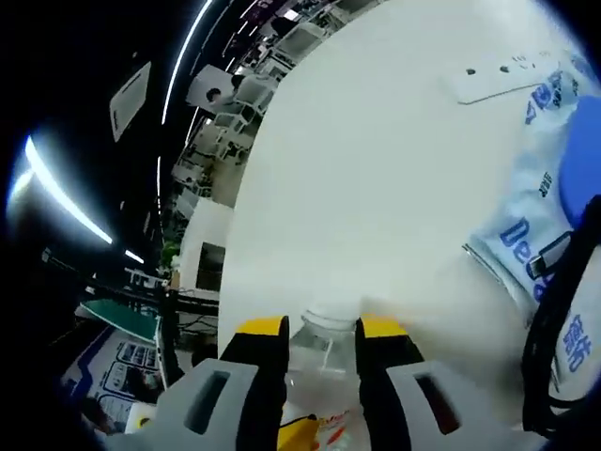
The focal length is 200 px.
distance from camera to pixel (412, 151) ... 0.14 m.
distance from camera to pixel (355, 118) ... 0.21 m.
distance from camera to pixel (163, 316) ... 0.42 m.
